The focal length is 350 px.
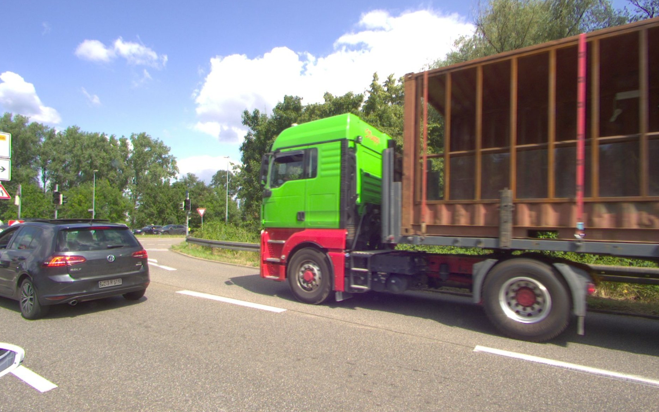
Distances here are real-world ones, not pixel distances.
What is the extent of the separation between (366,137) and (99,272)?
194 inches

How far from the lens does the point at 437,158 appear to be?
551 cm

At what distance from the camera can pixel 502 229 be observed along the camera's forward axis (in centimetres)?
485

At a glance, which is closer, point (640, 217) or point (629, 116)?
point (640, 217)

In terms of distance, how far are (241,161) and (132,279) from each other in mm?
32971

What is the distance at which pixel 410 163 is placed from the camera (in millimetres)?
6430

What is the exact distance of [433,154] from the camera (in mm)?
5437

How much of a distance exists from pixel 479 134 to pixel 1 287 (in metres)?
9.18

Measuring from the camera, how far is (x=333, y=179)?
6.41 m

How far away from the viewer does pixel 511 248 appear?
4679mm

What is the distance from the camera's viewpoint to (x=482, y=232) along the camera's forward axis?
500cm

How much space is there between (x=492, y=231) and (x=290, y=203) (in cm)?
372

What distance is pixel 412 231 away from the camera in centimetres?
562

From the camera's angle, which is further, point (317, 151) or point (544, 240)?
point (317, 151)

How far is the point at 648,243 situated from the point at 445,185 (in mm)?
4066

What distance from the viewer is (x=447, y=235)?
5.29m

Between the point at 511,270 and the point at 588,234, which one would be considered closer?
the point at 588,234

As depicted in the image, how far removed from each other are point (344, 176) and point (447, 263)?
2.34 metres

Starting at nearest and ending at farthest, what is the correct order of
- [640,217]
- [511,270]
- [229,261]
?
[640,217]
[511,270]
[229,261]

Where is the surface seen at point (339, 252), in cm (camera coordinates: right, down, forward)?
(19, 80, 624)

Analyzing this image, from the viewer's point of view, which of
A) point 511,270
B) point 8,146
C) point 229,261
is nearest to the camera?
point 511,270

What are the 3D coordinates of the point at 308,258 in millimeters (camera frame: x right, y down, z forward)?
(-388, 946, 6510)

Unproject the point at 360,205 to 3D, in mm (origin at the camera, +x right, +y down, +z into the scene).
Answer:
(565, -10, 6437)
